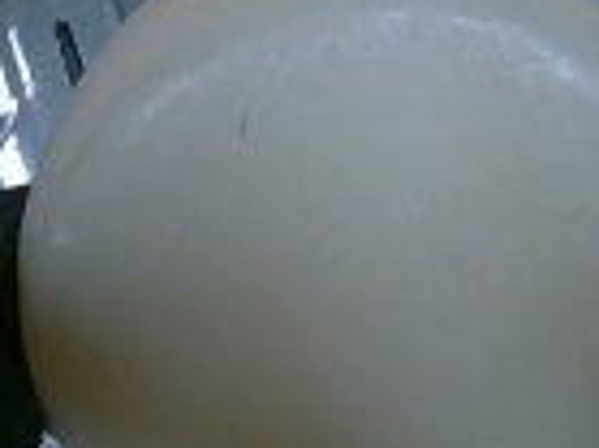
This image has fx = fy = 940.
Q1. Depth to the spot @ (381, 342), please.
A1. 7.5 centimetres

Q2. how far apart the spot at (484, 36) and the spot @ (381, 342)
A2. 2.5 centimetres

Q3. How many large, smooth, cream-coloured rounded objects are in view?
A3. One

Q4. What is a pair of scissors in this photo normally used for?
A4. There are no scissors to be seen in this photo.

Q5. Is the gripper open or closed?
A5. Can't tell; no gripper is clearly visible

